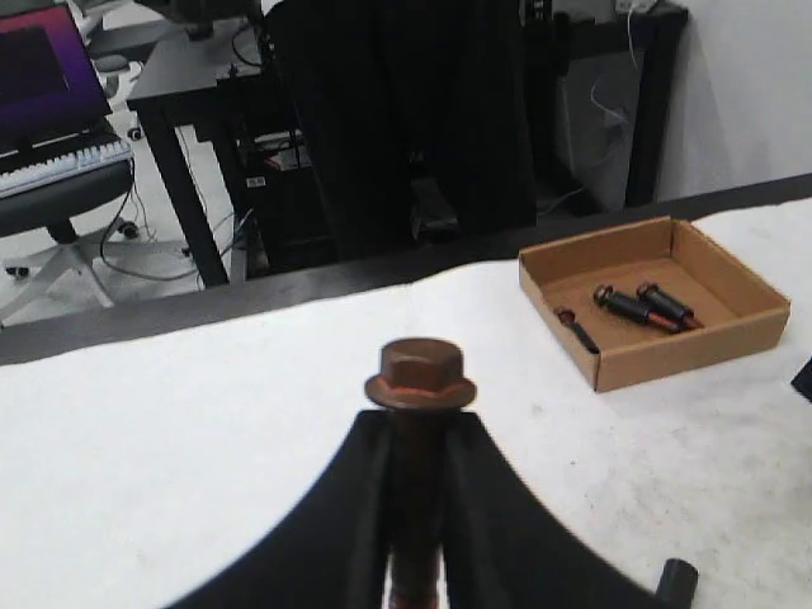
Q1. What's the actual width across the box?
A1. 16.8 centimetres.

Q2. Pick the nearer of the box and the held bolt.
A2. The held bolt.

